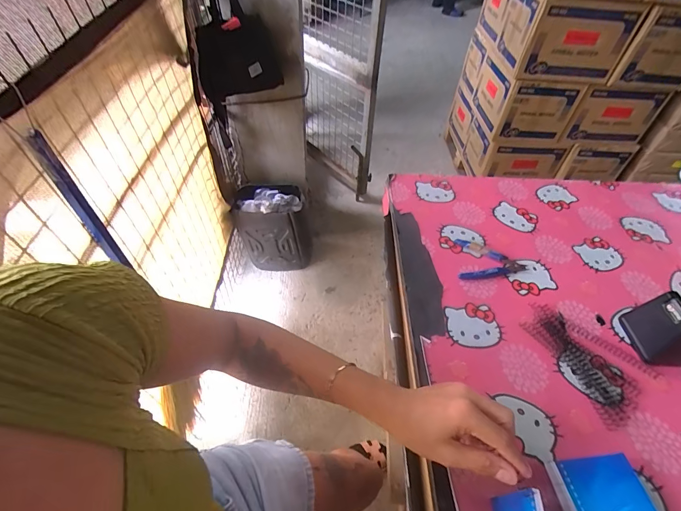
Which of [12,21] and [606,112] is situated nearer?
[12,21]

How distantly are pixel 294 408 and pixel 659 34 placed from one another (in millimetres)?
2193

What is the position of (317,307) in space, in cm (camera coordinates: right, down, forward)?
(-10.8, 24.4, 163.9)

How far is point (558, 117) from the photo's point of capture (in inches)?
71.02

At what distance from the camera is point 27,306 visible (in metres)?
0.191

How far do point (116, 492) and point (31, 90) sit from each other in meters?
0.587

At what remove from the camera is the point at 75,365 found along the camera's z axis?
0.202 m

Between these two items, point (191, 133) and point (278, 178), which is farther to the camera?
point (278, 178)

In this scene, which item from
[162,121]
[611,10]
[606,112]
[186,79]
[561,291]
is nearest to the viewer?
[561,291]

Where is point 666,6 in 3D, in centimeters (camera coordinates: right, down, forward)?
(135.6, -103.6, 146.2)

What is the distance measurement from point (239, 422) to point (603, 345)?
115.5 cm

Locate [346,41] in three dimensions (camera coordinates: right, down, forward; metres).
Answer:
(0.032, -1.123, 1.853)

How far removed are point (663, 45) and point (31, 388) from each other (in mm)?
2334

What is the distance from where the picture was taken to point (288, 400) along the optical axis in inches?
50.58

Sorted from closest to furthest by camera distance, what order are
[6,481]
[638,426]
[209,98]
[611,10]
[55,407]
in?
[6,481], [55,407], [638,426], [209,98], [611,10]

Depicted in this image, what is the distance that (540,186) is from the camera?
0.772 meters

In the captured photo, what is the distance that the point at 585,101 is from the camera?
5.757ft

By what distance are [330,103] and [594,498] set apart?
219.0 centimetres

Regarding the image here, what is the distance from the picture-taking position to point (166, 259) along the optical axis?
3.286 ft

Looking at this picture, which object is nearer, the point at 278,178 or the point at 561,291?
the point at 561,291

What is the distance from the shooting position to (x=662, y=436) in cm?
42.8

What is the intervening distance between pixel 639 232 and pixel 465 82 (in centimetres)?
211.6

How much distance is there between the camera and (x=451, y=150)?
103.53 inches
